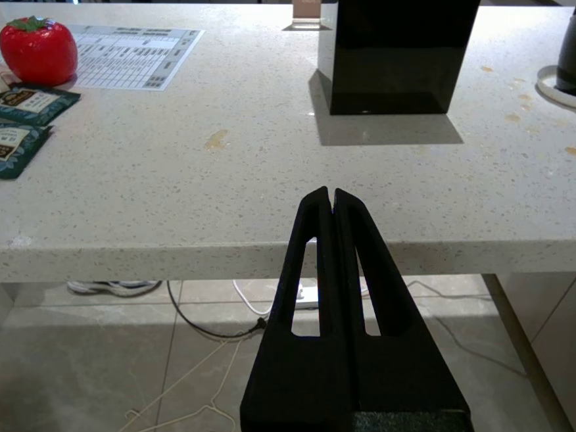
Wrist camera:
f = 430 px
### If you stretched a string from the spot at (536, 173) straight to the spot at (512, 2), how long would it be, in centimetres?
102.4 centimetres.

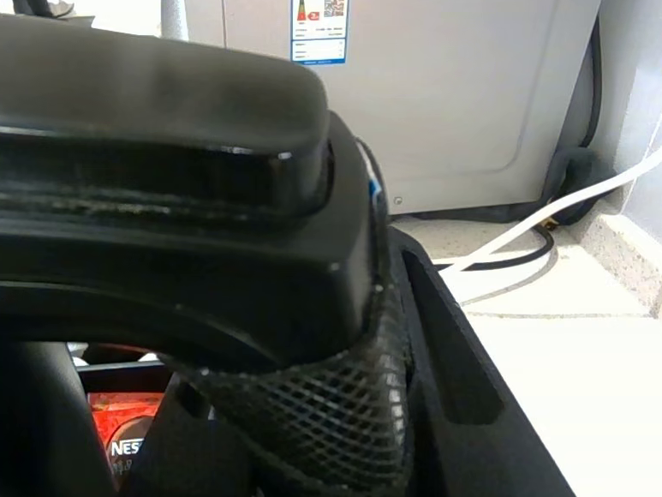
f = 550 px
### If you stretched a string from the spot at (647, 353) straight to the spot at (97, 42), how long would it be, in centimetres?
49.4 centimetres.

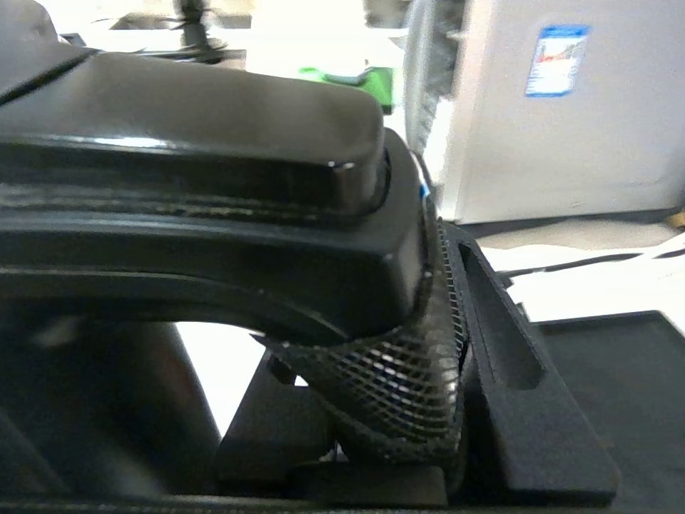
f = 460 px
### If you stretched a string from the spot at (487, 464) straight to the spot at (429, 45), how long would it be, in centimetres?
48.4 centimetres.

